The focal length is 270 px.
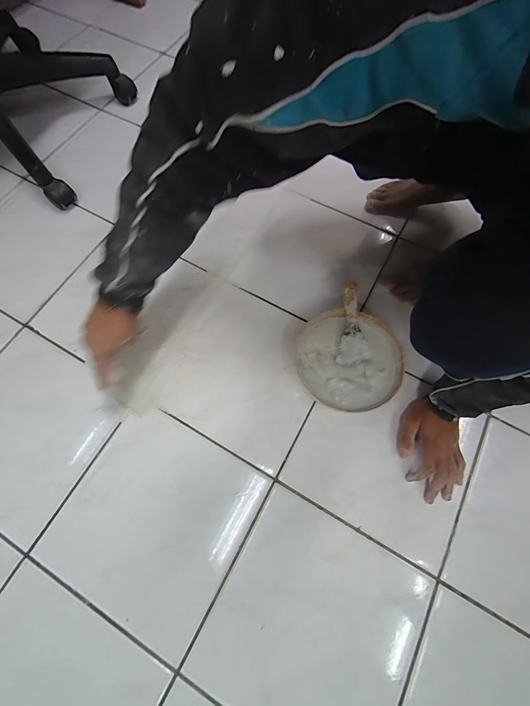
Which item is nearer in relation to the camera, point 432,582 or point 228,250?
point 432,582

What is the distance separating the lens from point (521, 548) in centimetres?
44.8

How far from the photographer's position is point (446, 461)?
17.97 inches

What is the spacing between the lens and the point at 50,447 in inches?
19.14

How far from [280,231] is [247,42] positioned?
1.427 feet

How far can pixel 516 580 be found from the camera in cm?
43.2

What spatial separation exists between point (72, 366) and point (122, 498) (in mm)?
277

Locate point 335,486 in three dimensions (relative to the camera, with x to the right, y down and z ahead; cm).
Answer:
(12.6, 24.0, 47.6)

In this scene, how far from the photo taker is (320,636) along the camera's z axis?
0.419 m

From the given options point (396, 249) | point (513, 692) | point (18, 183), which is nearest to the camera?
point (513, 692)

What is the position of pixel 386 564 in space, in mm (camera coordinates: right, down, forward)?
(204, 354, 444)

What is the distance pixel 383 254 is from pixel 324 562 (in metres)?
0.629

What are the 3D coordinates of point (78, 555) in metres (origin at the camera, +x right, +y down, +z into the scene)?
(-0.310, 0.336, 0.440)

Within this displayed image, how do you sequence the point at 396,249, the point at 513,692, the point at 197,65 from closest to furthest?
the point at 197,65
the point at 513,692
the point at 396,249

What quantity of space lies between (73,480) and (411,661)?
62.2cm

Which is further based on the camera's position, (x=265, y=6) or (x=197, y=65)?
(x=197, y=65)

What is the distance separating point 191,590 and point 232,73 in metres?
0.655

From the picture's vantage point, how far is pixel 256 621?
420 mm

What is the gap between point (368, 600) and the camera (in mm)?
427

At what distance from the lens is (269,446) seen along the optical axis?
49.2 cm

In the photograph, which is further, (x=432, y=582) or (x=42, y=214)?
(x=42, y=214)

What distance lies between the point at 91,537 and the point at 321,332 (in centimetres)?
55.0

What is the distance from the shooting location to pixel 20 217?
2.110 ft
